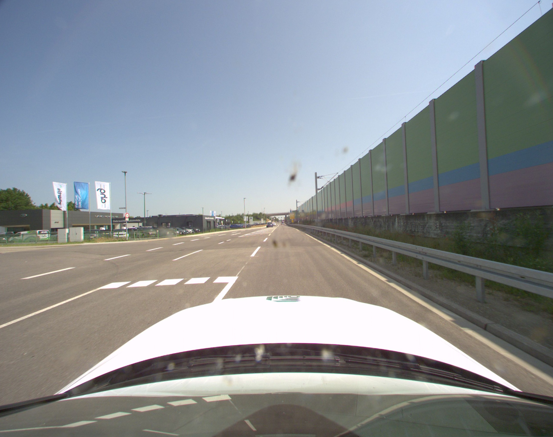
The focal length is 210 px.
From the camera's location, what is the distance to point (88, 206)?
2815 centimetres

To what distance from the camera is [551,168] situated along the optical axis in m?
4.93

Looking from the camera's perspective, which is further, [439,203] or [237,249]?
[237,249]

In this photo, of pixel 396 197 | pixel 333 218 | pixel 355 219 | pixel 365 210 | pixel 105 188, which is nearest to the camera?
pixel 396 197

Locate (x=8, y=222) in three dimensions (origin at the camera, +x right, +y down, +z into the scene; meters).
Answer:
(-57.88, 1.05, 44.00)

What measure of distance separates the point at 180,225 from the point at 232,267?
4829cm

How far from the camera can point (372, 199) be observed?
14482 mm

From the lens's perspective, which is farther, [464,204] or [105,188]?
[105,188]

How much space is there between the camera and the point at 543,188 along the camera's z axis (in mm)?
5085

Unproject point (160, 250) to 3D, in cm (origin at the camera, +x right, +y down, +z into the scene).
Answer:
(-746, 202, 1286)

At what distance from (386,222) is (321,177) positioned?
2589 centimetres

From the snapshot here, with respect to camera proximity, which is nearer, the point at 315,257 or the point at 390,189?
the point at 315,257

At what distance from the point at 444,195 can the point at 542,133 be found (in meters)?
3.29

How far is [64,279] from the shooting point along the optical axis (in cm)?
633

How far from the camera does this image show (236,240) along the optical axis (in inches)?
664

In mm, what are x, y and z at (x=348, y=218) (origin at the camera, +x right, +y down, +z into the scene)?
(6245, 111, 19050)

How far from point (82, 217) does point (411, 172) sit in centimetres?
7157

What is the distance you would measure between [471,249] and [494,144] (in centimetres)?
324

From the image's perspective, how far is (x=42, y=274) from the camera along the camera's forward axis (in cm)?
726

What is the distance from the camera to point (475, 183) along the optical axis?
22.4ft

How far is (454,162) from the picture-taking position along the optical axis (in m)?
7.67

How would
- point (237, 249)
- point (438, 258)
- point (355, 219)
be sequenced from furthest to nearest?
1. point (355, 219)
2. point (237, 249)
3. point (438, 258)

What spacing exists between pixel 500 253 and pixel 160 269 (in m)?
9.96
